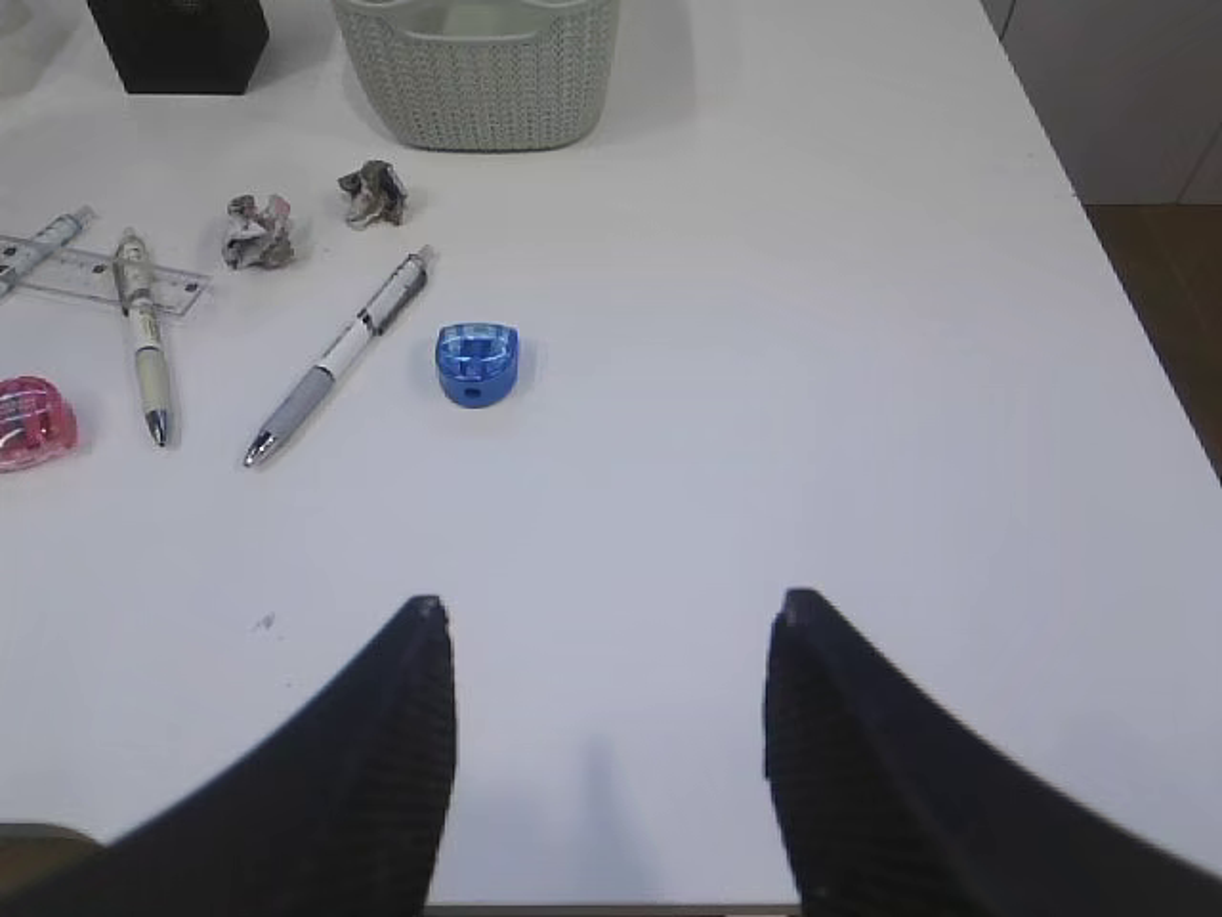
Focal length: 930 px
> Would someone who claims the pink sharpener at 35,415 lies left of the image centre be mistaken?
No.
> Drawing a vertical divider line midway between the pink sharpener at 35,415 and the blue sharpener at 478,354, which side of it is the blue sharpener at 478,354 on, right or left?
Right.
